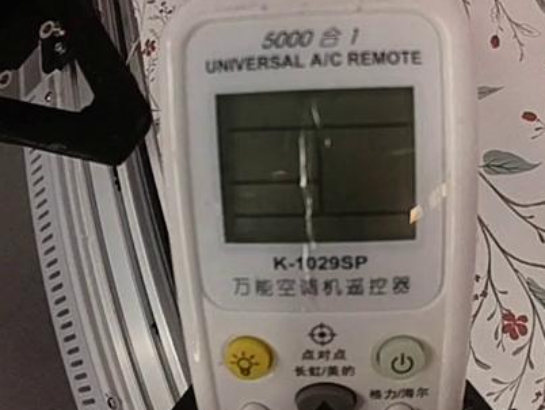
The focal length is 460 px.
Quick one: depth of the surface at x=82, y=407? 34.6 centimeters
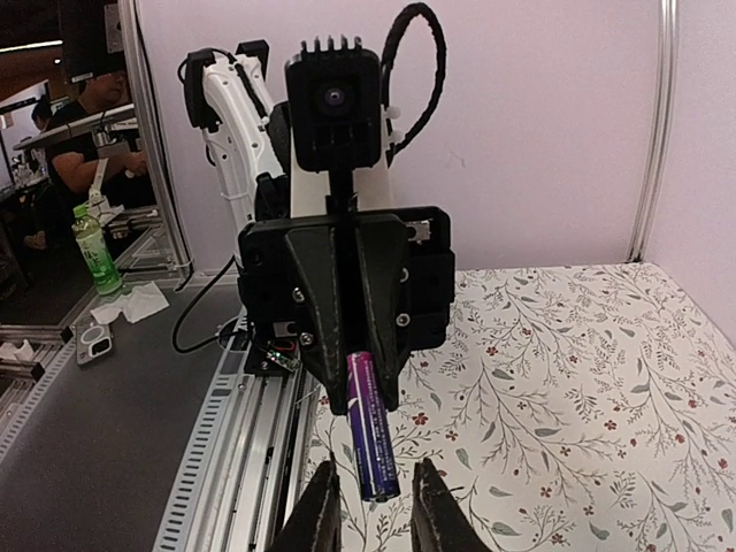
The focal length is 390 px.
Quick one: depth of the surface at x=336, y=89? 13.2 centimeters
